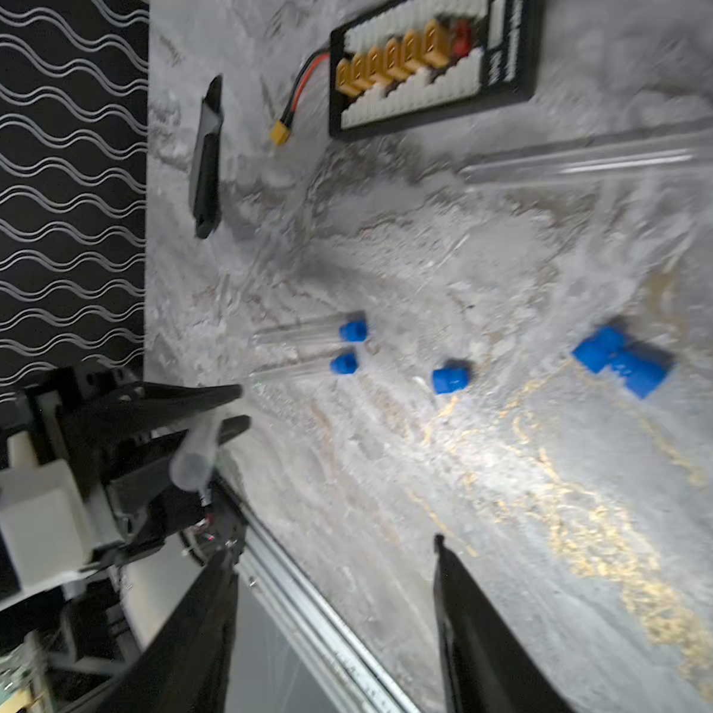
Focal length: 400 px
Are you pointing at the blue stopper at (450, 379) closely enough that the miss is under 2 inches? Reply YES or NO.
Answer:
NO
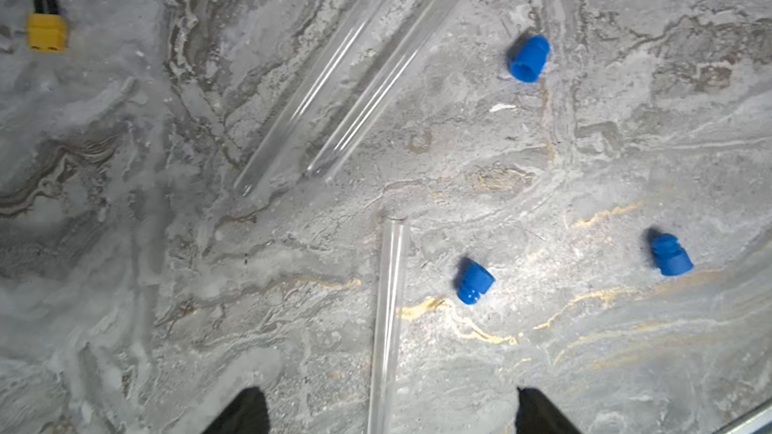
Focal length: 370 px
Are you pointing at the tube at (394, 235) closely enough that the miss is under 2 inches? Reply YES or NO.
Answer:
YES
